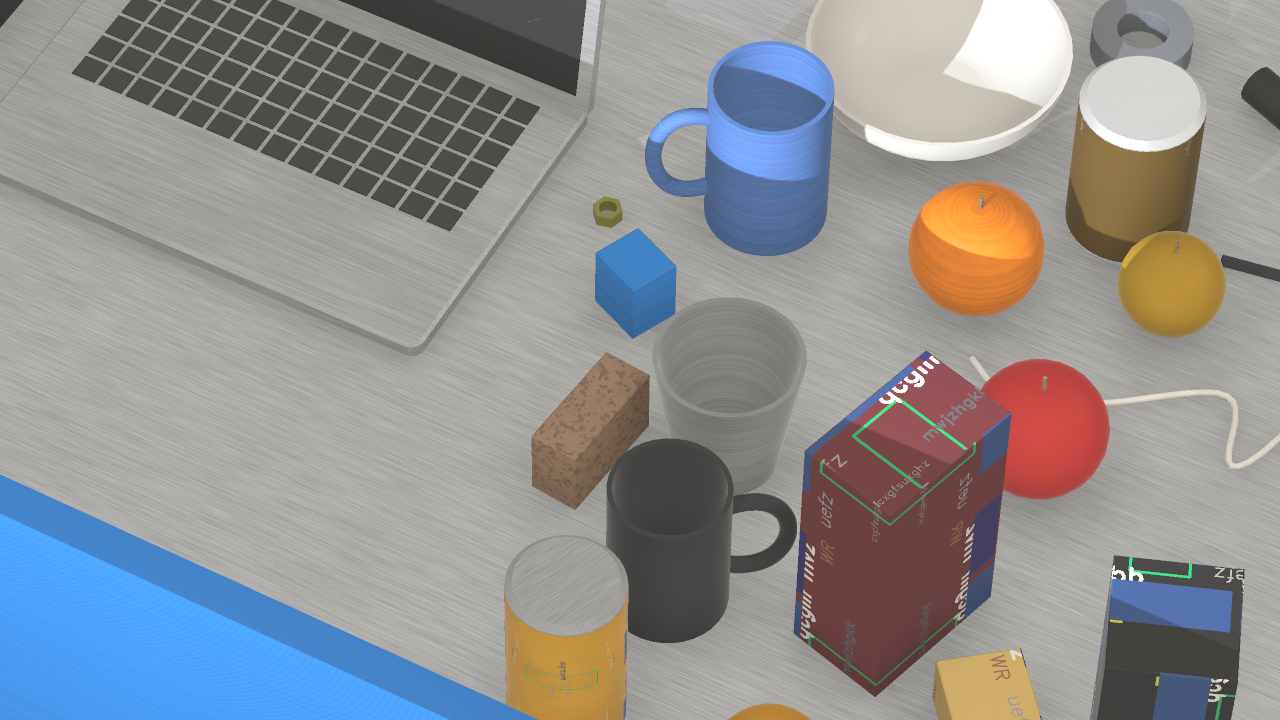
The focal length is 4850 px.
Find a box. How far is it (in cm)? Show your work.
Location: (590, 430)
Edges: (539, 489), (641, 371)
Size in pixels = √((641 − 539)² + (489 − 371)²) = 156 px
Actual size ≈ 8.9 cm
Depth = focal length × actual size / size in pixels = 4850 × 8.9 / 156 = 276.7 cm
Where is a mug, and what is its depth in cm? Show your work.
Location: (682, 536)
Edges: (611, 470), (728, 589)
Size in pixels = √((728 − 611)² + (589 − 470)²) = 167 px
Actual size ≈ 9.7 cm
Depth = focal length × actual size / size in pixels = 4850 × 9.7 / 167 = 281.7 cm
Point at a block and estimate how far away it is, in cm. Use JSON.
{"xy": [635, 283], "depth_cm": 280.3}
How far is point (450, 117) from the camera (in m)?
2.925
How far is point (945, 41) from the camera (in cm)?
297.9
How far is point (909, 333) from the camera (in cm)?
284.1
